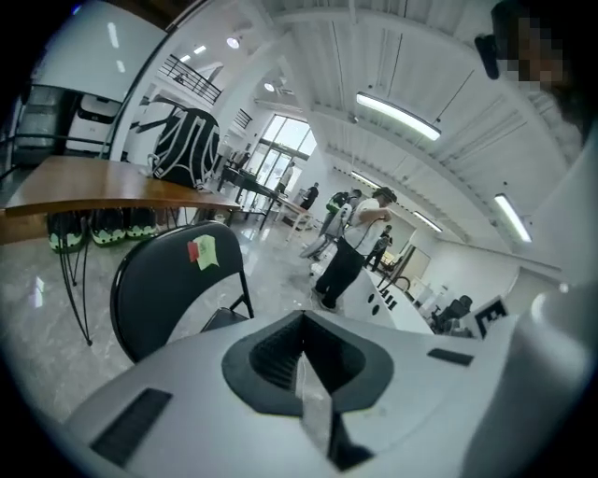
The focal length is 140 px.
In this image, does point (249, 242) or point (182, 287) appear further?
point (249, 242)

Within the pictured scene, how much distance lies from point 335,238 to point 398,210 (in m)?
4.32

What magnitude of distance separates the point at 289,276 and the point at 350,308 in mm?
903

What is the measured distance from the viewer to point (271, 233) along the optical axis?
118.09 inches

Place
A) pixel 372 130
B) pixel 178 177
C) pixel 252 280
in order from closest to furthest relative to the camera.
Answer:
pixel 178 177 < pixel 252 280 < pixel 372 130

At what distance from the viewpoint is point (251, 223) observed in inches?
114.37

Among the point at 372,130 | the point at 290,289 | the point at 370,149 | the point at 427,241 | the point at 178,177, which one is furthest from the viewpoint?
the point at 427,241

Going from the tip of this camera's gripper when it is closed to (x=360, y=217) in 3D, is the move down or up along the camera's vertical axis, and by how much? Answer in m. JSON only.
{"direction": "up", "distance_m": 0.276}

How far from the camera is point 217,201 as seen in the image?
27.16 inches

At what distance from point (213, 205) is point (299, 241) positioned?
297.6 centimetres

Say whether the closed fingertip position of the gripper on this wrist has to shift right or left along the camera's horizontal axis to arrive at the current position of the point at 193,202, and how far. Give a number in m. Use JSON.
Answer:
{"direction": "left", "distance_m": 0.480}

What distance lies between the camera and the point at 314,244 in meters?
1.63

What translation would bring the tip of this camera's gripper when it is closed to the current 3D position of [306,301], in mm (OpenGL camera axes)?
(53, -659, -1462)

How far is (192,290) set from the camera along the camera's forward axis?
27.5 cm

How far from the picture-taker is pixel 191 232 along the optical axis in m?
0.27

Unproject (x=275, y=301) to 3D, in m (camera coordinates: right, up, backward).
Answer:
(-0.261, -0.603, -1.321)

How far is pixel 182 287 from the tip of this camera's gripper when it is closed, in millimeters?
299

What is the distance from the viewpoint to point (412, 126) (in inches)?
49.07

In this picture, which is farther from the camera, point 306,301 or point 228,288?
point 306,301

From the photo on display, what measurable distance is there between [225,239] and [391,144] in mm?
3023

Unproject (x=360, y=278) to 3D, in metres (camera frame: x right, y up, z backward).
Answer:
(0.837, -0.552, -1.904)

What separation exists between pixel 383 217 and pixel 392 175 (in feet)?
10.88

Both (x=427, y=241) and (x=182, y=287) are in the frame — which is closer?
(x=182, y=287)

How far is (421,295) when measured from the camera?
143.81 inches

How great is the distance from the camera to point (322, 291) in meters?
1.79

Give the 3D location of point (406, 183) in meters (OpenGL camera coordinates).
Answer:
(2.951, 1.598, -3.280)

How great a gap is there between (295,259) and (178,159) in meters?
2.17
